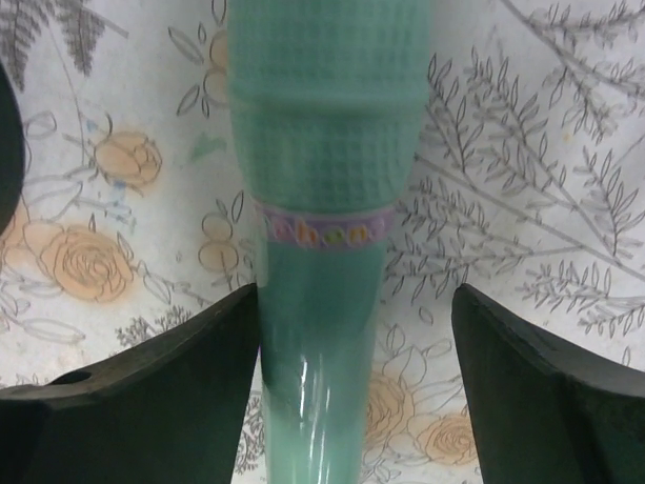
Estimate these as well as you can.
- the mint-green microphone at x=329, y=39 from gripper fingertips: 7.8 centimetres
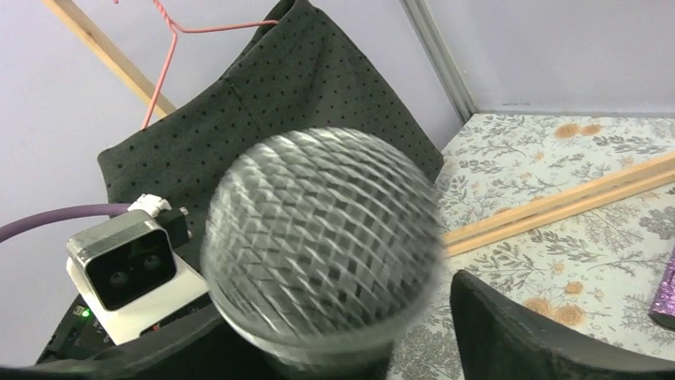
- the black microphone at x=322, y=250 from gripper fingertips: 7.6 centimetres
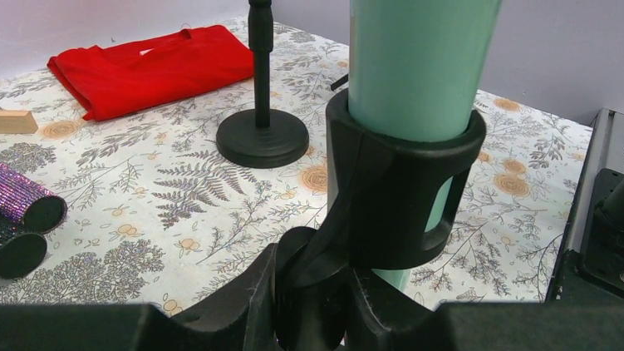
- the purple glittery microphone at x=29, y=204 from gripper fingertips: 26.8 centimetres
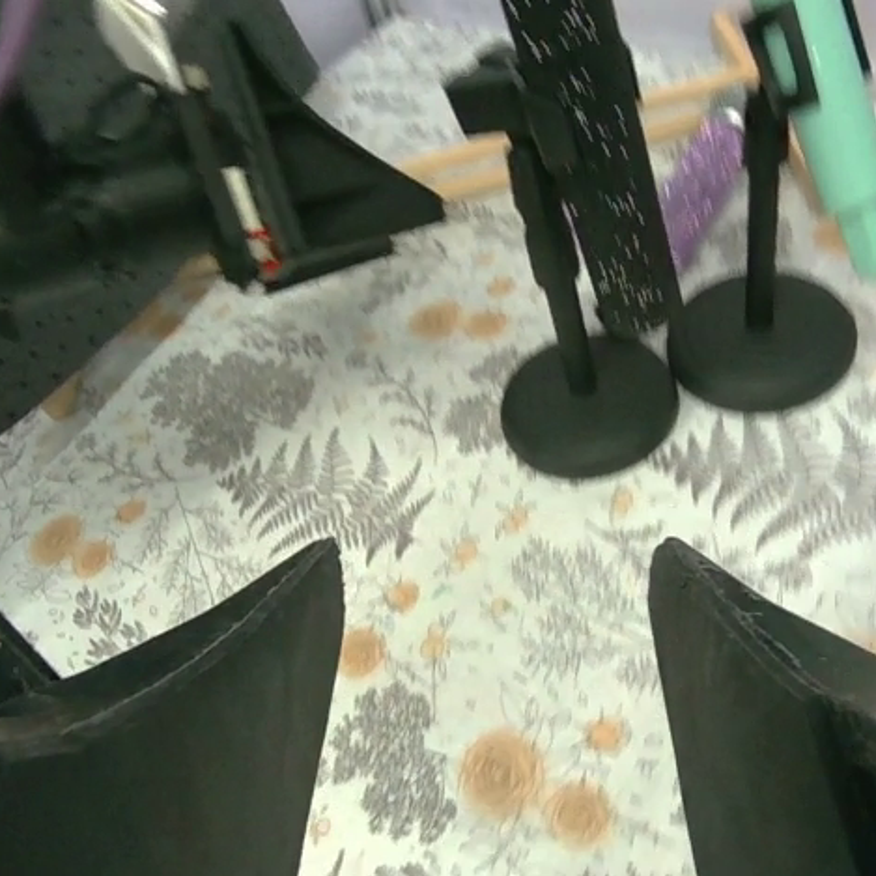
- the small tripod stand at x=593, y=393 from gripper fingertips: 34.9 centimetres
